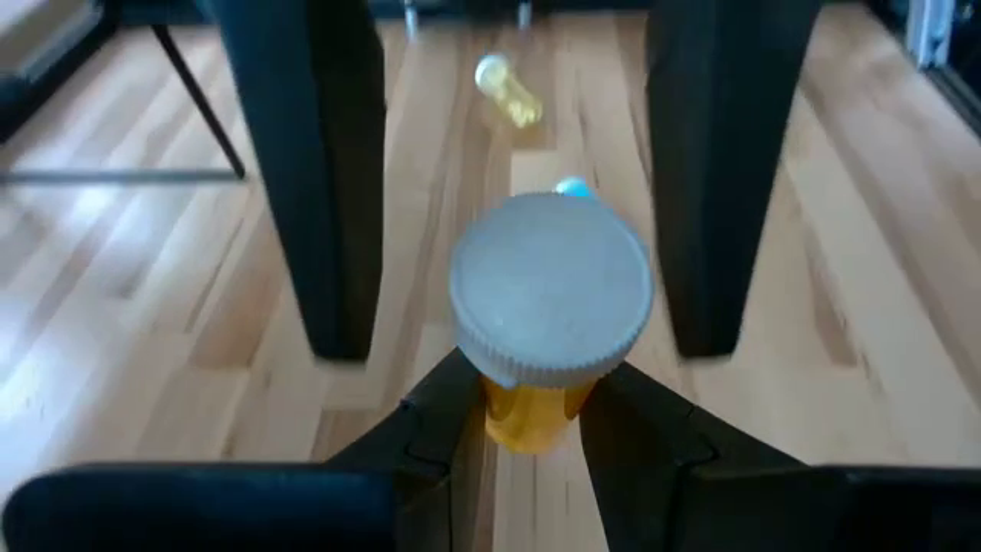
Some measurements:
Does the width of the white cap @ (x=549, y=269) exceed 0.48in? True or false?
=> true
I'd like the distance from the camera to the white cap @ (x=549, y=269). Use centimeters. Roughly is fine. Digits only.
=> 7
